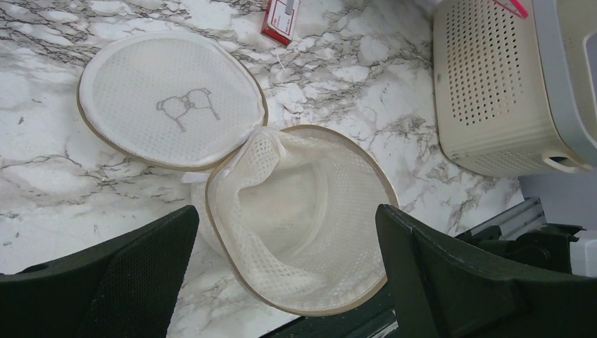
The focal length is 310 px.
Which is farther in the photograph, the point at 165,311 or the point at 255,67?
the point at 255,67

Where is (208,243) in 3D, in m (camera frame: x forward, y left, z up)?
(0.297, 0.091, -0.069)

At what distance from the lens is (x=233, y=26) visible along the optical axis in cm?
35.8

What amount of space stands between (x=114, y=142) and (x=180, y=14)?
17.4cm

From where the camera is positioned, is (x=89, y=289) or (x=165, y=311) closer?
(x=89, y=289)

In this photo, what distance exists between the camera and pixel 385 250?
13.4cm

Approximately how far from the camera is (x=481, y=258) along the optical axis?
0.265 ft

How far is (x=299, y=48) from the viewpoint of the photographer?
407 millimetres

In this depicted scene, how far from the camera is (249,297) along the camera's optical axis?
31.5cm

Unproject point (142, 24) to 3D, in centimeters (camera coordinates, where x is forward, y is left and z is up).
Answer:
(30.3, 15.9, 14.9)

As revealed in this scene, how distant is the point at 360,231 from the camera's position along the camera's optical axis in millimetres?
268

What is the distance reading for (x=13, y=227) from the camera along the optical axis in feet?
0.746

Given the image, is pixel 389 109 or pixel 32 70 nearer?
pixel 32 70

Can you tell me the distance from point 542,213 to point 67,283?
896 millimetres

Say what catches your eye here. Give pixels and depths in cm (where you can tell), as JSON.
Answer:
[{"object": "marble table", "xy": [42, 183], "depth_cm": 24.1}, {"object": "laundry bag", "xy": [303, 239]}]

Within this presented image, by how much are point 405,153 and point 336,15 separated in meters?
0.238

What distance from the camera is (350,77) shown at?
0.450 metres
